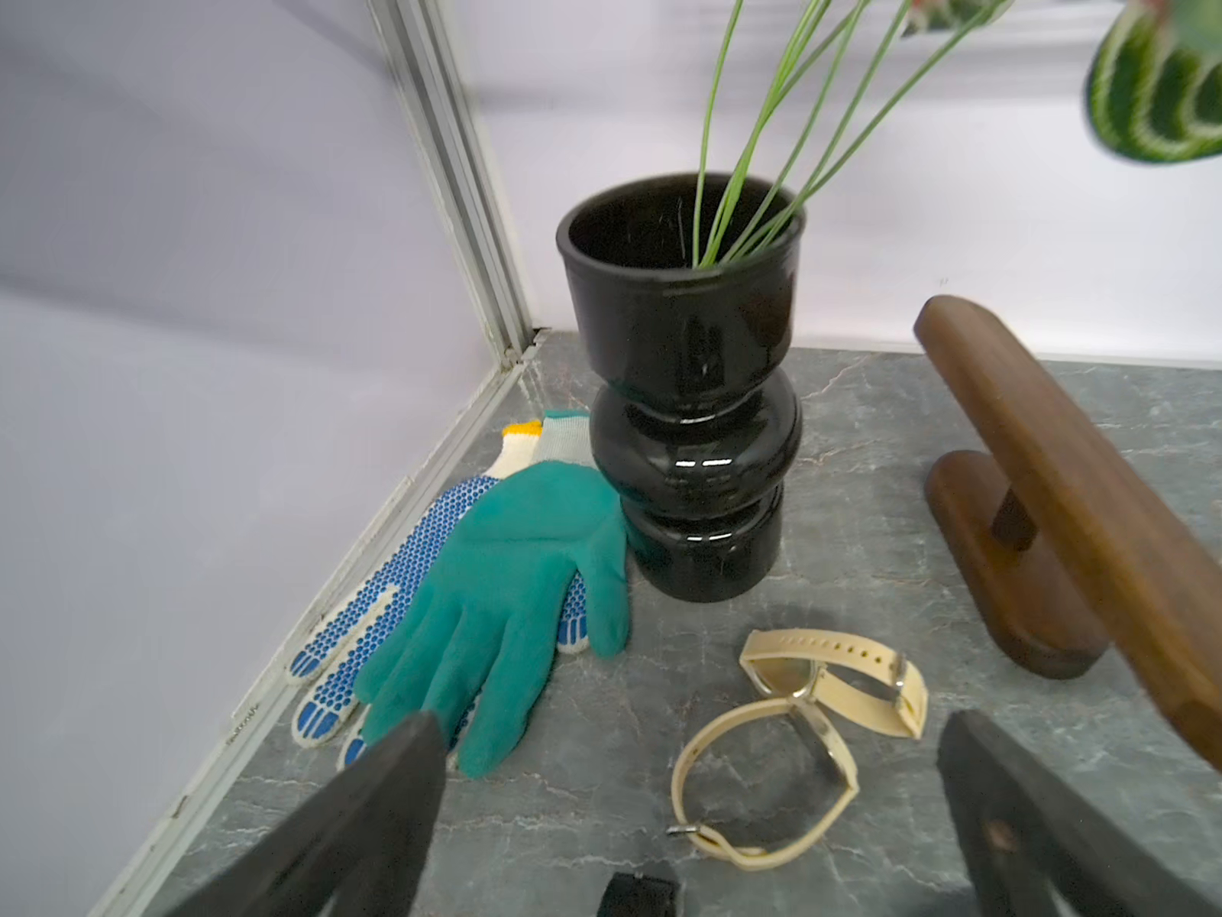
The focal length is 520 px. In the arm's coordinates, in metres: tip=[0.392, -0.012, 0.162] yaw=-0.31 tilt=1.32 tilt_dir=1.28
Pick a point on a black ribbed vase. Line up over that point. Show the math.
Black ribbed vase: at (689, 428)
Where the gripper would land: (711, 916)
Offset right in the image: about 0.001 m
Offset up in the image: about 0.135 m
Image right, in the arm's axes = (cos(yaw), sin(yaw)) = (cos(-0.31), sin(-0.31)) = (0.952, -0.305)
Image up, in the arm's axes = (-sin(yaw), cos(yaw)) = (0.305, 0.952)
Move = offset right * image right + offset up * image up = 0.001 * (0.952, -0.305) + 0.135 * (0.305, 0.952) = (0.042, 0.128) m
Goal = tip + move = (0.392, -0.012) + (0.042, 0.128) = (0.434, 0.116) m
Distance to move = sqrt(0.042^2 + 0.128^2) = 0.135 m
Lined up already (within 0.02 m)? 0.135 >= 0.02, so no
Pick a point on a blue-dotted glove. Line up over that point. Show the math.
Blue-dotted glove: at (370, 612)
Where the gripper would land: (711, 916)
Offset right in the image: about -0.186 m
Offset up in the image: about 0.124 m
Image right, in the arm's axes = (cos(yaw), sin(yaw)) = (cos(-0.31), sin(-0.31)) = (0.952, -0.305)
Image up, in the arm's axes = (-sin(yaw), cos(yaw)) = (0.305, 0.952)
Move = offset right * image right + offset up * image up = -0.186 * (0.952, -0.305) + 0.124 * (0.305, 0.952) = (-0.139, 0.175) m
Goal = tip + move = (0.392, -0.012) + (-0.139, 0.175) = (0.253, 0.163) m
Distance to move = sqrt((-0.139)^2 + 0.175^2) = 0.223 m
Lined up already (within 0.02 m)? 0.223 >= 0.02, so no
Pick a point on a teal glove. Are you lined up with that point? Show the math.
Teal glove: at (499, 604)
Where the gripper would land: (711, 916)
Offset right in the image: about -0.106 m
Offset up in the image: about 0.118 m
Image right, in the arm's axes = (cos(yaw), sin(yaw)) = (cos(-0.31), sin(-0.31)) = (0.952, -0.305)
Image up, in the arm's axes = (-sin(yaw), cos(yaw)) = (0.305, 0.952)
Move = offset right * image right + offset up * image up = -0.106 * (0.952, -0.305) + 0.118 * (0.305, 0.952) = (-0.065, 0.145) m
Goal = tip + move = (0.392, -0.012) + (-0.065, 0.145) = (0.327, 0.133) m
Distance to move = sqrt((-0.065)^2 + 0.145^2) = 0.159 m
Lined up (within 0.02 m)? 0.159 >= 0.02, so no
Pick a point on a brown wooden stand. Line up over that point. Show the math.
Brown wooden stand: at (1131, 541)
Where the gripper would land: (711, 916)
Offset right in the image: about 0.162 m
Offset up in the image: about 0.084 m
Image right, in the arm's axes = (cos(yaw), sin(yaw)) = (cos(-0.31), sin(-0.31)) = (0.952, -0.305)
Image up, in the arm's axes = (-sin(yaw), cos(yaw)) = (0.305, 0.952)
Move = offset right * image right + offset up * image up = 0.162 * (0.952, -0.305) + 0.084 * (0.305, 0.952) = (0.180, 0.031) m
Goal = tip + move = (0.392, -0.012) + (0.180, 0.031) = (0.572, 0.019) m
Distance to move = sqrt(0.180^2 + 0.031^2) = 0.183 m
Lined up already (within 0.02 m)? 0.183 >= 0.02, so no
